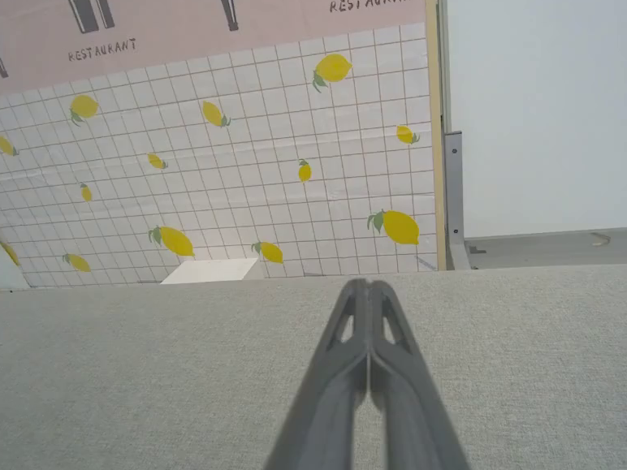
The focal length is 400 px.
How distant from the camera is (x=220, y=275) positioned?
3.349ft

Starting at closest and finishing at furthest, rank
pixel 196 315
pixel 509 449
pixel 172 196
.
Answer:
1. pixel 509 449
2. pixel 196 315
3. pixel 172 196

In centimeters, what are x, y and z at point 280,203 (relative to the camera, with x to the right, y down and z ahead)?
(-7.6, -7.5, 98.6)

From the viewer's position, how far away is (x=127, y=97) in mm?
965

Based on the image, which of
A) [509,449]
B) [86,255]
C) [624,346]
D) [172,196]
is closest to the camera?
[509,449]

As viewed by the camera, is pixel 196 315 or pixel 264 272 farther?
pixel 264 272

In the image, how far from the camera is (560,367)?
0.867 ft

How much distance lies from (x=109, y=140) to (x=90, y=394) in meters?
0.84

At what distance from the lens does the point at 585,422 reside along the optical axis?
22.1cm

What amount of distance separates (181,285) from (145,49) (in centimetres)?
63.1

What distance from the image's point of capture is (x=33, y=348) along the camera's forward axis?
0.43 m

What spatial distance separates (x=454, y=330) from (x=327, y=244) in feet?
2.24

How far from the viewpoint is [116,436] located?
0.942 feet

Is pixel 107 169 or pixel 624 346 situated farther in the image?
pixel 107 169

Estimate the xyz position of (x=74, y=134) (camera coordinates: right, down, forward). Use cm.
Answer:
(-58.1, -24.5, 104.5)

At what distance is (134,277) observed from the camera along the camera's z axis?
1211 millimetres

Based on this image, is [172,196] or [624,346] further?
[172,196]

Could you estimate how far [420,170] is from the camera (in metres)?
0.86

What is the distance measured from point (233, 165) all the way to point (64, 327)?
582mm

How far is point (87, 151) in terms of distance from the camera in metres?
1.06

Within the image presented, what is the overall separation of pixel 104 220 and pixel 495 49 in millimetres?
1080

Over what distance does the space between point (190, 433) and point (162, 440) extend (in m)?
0.02

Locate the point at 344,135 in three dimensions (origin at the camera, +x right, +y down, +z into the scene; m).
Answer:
(0.070, -0.213, 0.874)
